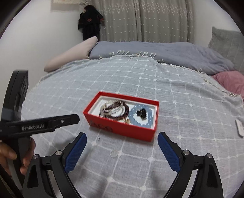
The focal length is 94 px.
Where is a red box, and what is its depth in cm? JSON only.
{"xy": [122, 131], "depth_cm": 21.7}
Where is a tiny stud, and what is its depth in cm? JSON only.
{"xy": [99, 138], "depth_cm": 23.2}
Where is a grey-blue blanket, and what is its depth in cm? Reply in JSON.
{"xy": [167, 51], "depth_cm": 71.1}
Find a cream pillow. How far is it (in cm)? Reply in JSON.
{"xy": [72, 56], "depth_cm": 72.0}
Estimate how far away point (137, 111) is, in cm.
23.0
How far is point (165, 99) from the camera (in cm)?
31.9
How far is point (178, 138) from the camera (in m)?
0.21
